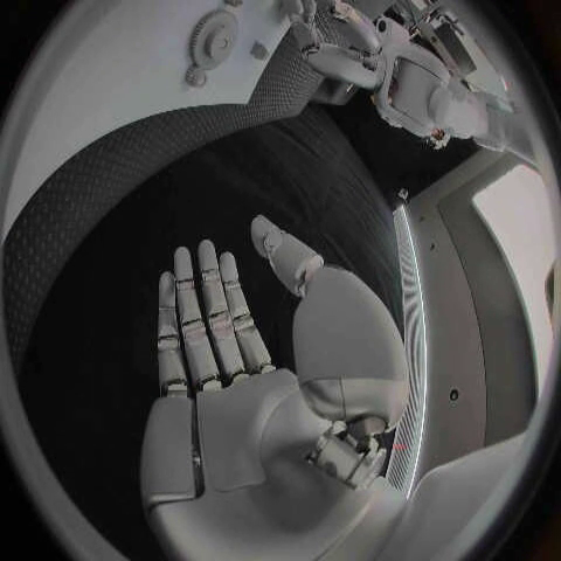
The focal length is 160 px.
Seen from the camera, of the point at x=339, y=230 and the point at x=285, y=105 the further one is the point at x=339, y=230.
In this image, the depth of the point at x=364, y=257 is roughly 44.1 inches.
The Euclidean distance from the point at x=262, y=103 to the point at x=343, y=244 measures 33.9 inches.
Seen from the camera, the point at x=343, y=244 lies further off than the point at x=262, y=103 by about 27.6 inches.
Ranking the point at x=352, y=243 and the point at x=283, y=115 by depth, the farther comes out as the point at x=352, y=243.
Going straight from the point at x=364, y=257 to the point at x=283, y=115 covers 39.9 inches.
